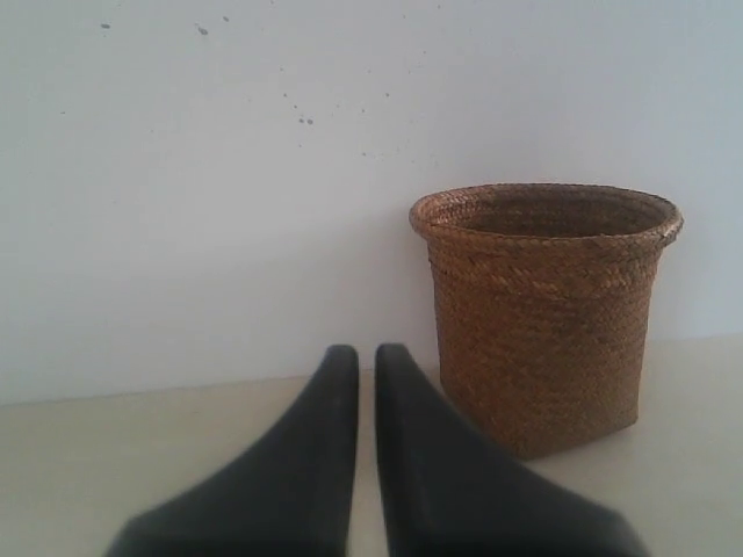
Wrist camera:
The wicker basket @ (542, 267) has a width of 20.9 cm.
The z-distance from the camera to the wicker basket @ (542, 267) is 47.9 cm.
